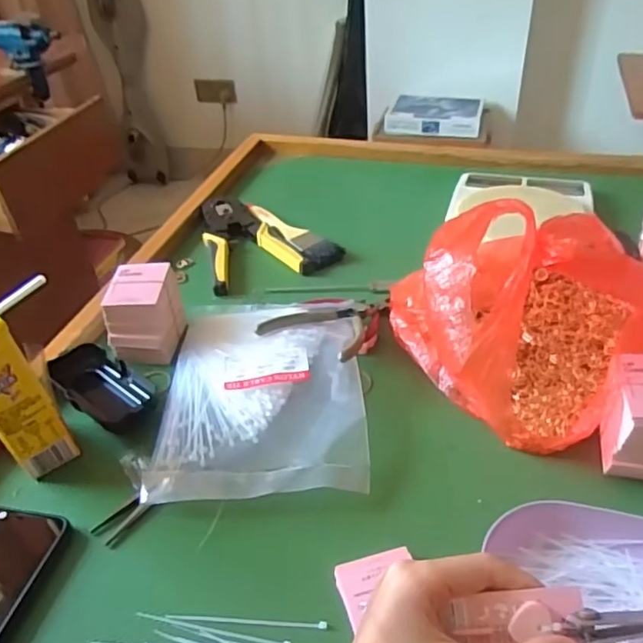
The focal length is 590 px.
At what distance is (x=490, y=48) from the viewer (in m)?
1.794

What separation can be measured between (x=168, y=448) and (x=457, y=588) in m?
0.269

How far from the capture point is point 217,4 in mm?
2136

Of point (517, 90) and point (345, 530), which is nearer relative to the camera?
point (345, 530)

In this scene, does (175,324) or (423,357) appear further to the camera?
(175,324)

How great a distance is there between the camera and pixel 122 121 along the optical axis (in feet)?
7.510

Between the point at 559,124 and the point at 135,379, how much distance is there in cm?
192.4

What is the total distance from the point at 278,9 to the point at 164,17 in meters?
0.413

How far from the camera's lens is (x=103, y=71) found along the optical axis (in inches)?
89.85

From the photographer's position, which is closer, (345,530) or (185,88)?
(345,530)

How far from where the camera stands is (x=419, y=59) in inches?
73.51

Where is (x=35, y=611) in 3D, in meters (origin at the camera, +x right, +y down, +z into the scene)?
(-0.178, 0.181, 0.356)

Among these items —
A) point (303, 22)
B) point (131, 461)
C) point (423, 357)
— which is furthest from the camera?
point (303, 22)

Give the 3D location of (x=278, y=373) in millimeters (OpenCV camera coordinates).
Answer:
(-35, 44, 484)

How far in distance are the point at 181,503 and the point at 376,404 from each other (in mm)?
173

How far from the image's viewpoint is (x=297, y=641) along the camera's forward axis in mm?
333

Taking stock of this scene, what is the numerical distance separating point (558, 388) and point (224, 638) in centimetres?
32.2

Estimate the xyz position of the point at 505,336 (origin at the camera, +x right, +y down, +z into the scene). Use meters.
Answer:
(0.120, 0.011, 0.383)

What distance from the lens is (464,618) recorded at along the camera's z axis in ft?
0.827

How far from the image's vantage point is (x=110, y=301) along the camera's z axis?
508 millimetres

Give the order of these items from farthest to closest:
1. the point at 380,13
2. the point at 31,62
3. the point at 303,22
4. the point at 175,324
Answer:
the point at 303,22 > the point at 380,13 > the point at 31,62 > the point at 175,324

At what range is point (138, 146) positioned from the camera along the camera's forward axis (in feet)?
7.645

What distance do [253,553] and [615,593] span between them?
230 mm
